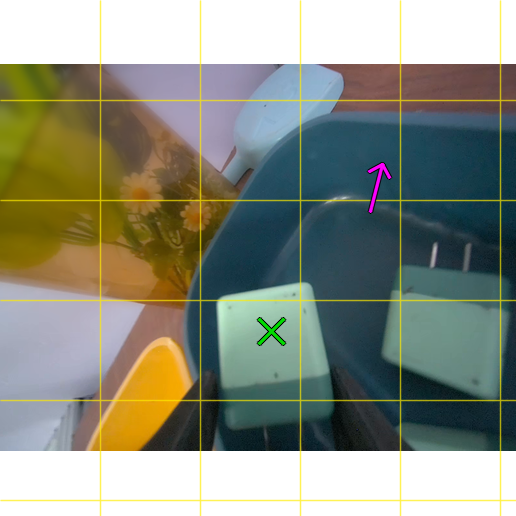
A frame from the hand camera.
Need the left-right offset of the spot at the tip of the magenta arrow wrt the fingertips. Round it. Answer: Estimate: 7 cm to the right.
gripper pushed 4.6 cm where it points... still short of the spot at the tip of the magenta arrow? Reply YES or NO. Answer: YES
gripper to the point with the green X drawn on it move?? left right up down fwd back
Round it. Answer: Travel 0 cm to the right, 3 cm up and 0 cm forward.
